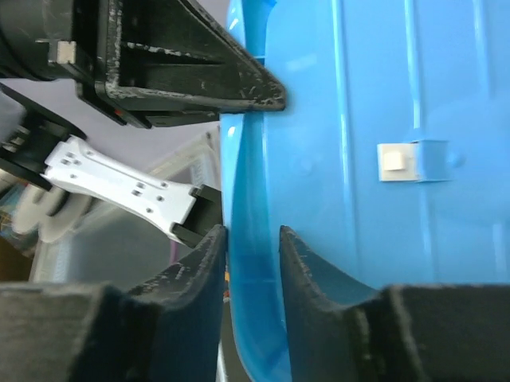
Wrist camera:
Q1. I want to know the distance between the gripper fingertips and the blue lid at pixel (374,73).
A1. About 0.09 m.

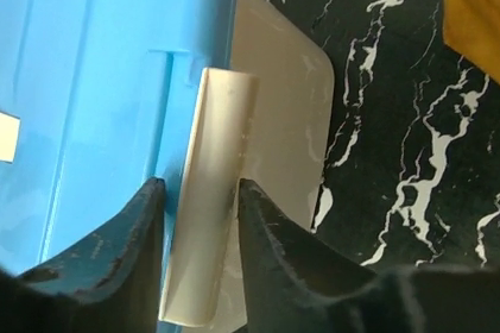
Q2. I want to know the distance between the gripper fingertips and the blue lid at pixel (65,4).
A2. About 0.10 m.

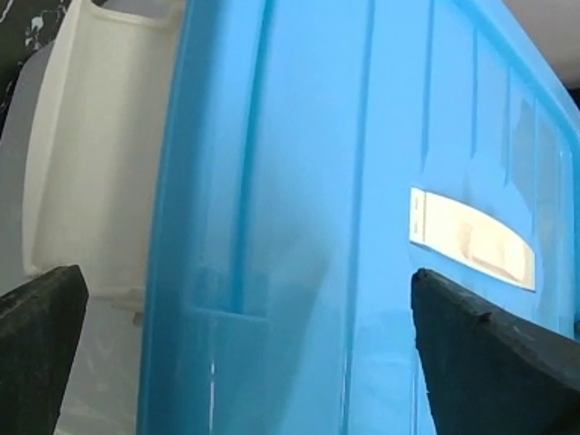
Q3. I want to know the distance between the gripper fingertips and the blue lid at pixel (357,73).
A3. About 0.08 m.

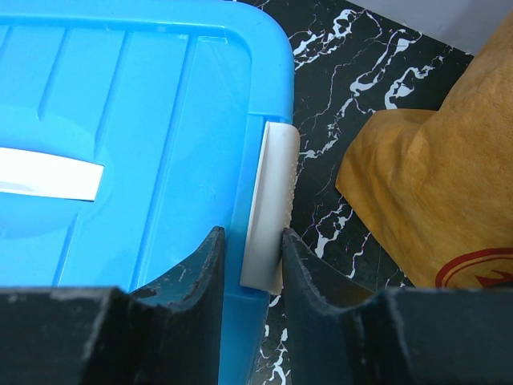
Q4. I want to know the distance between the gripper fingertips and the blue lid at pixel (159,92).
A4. About 0.10 m.

